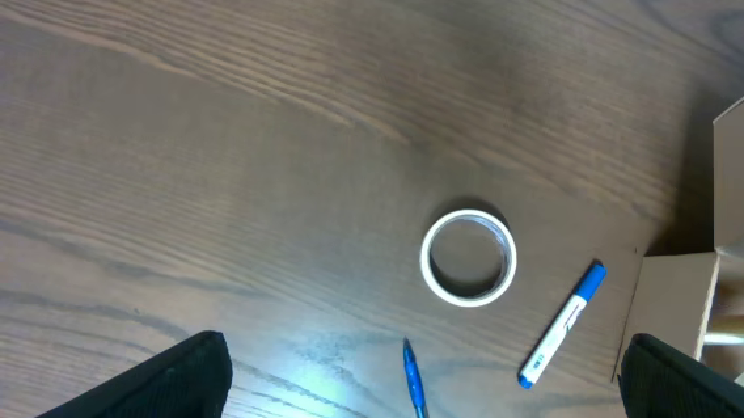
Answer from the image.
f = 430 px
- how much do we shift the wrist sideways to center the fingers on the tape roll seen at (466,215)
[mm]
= right: 43
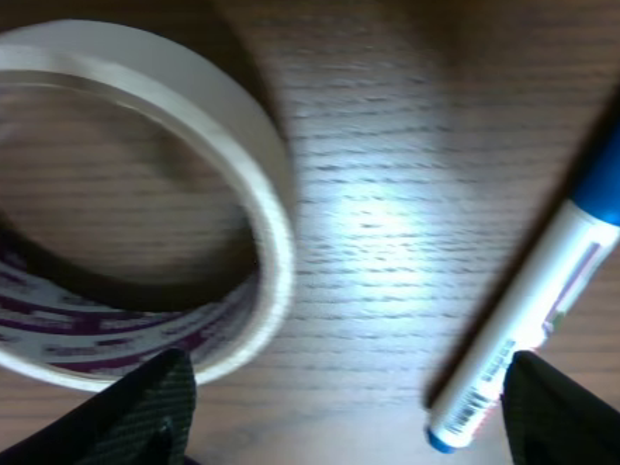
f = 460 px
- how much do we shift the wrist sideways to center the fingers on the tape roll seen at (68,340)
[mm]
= left: 74
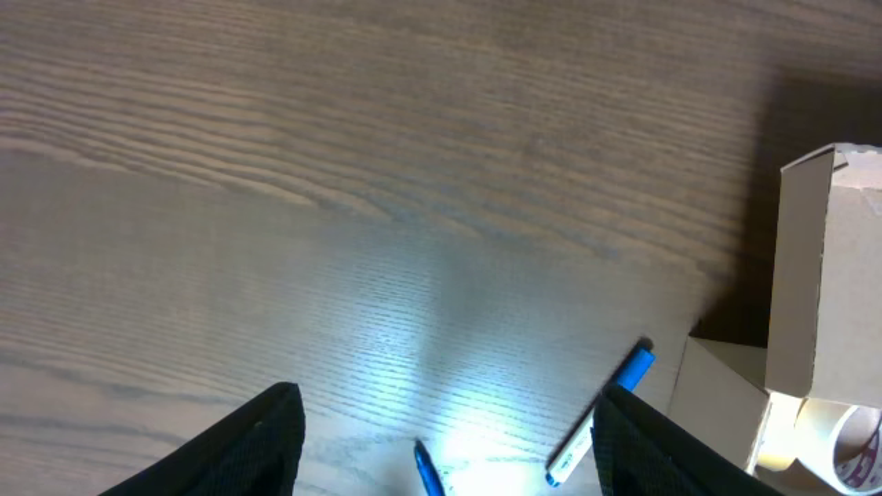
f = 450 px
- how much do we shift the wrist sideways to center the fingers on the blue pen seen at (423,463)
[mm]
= left: 17
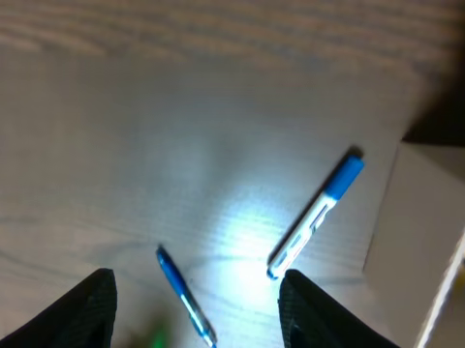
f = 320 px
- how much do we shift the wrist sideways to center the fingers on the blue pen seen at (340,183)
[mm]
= right: 121
